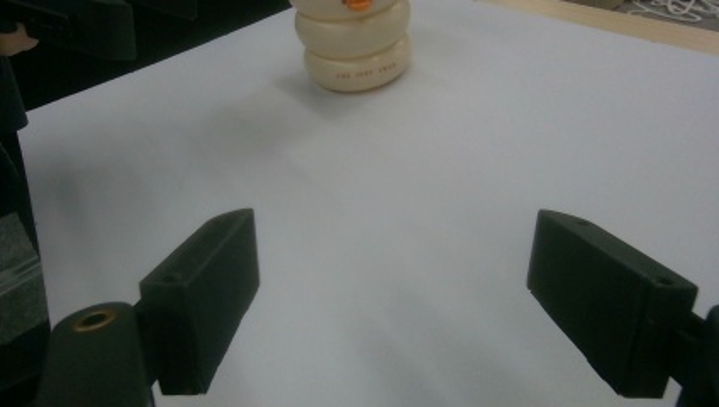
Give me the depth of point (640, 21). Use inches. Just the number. 15.5
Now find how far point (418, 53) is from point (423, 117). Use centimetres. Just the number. 11.2
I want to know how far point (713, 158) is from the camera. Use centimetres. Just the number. 22.8
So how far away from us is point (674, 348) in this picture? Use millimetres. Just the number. 68
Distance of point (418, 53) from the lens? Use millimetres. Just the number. 374
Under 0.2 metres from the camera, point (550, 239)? yep
